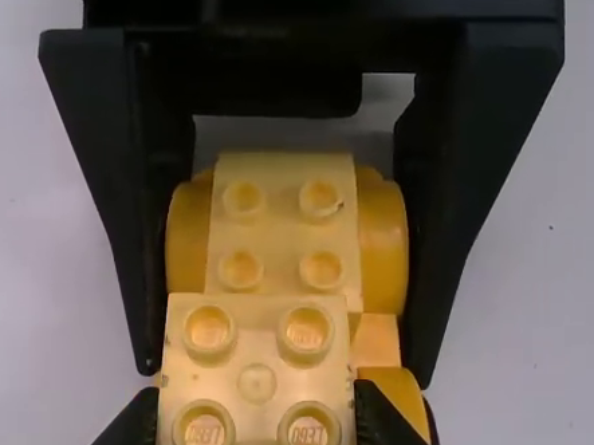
### Say whether the small yellow plastic block at column 256, row 438 is less than 0.9 inches from the pincer tips. (yes/no)
yes

